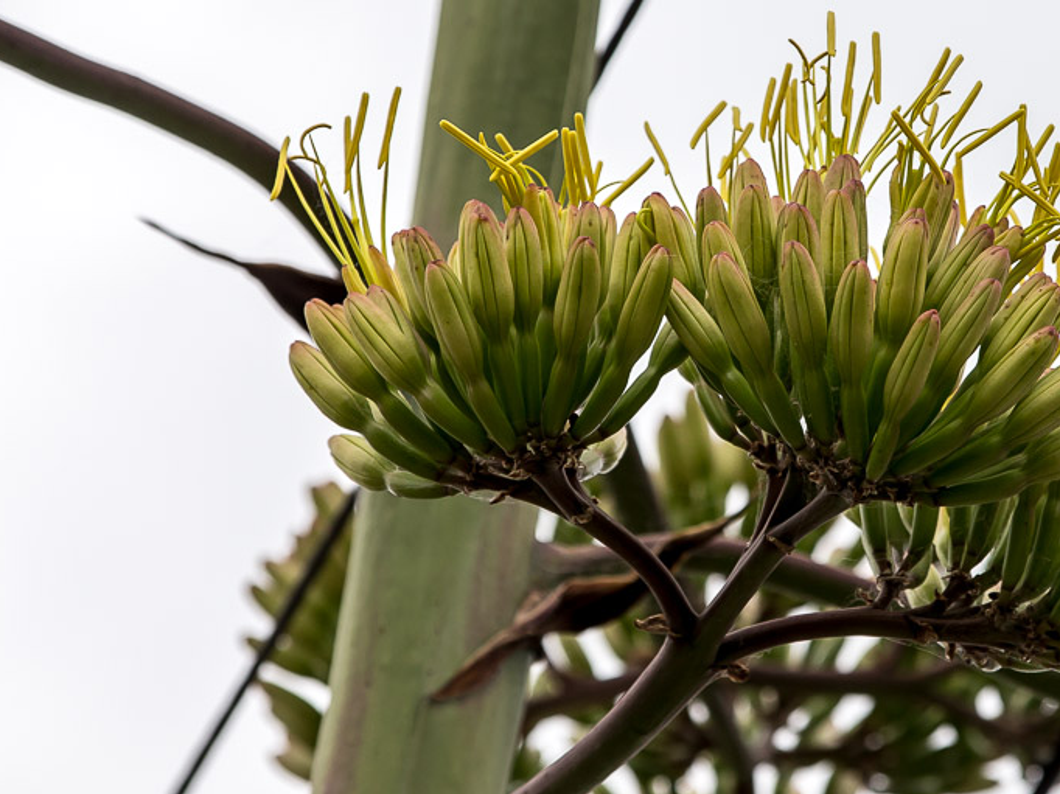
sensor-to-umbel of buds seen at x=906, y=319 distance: 82.9 cm
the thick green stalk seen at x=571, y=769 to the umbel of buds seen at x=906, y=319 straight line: 19.8 cm
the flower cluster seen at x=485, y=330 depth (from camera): 84.4 cm
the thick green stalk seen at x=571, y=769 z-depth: 87.2 cm
